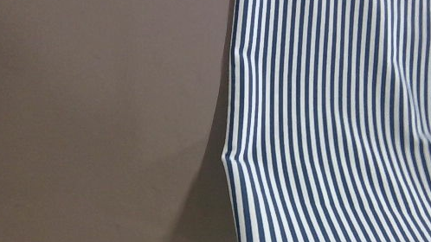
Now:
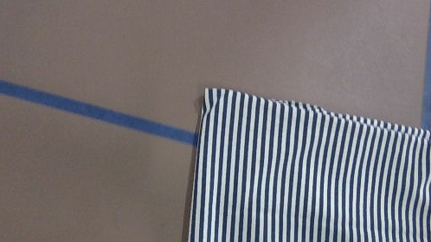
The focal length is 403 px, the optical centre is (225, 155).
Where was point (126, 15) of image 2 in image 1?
out of view
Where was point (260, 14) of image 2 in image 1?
out of view
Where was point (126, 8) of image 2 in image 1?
out of view
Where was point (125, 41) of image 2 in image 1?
out of view
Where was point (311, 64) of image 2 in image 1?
out of view
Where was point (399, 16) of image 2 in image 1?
out of view
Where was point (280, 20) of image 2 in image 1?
out of view
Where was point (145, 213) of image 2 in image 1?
out of view
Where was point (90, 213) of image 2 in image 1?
out of view
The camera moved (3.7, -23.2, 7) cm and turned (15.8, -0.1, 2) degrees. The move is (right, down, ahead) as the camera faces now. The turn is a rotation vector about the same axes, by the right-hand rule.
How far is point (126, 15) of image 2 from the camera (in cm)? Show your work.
Same point in image 1: out of view, so can't triangulate
Depth: about 30.3 cm
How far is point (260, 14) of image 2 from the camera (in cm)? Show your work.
Same point in image 1: out of view, so can't triangulate
Depth: about 32.1 cm
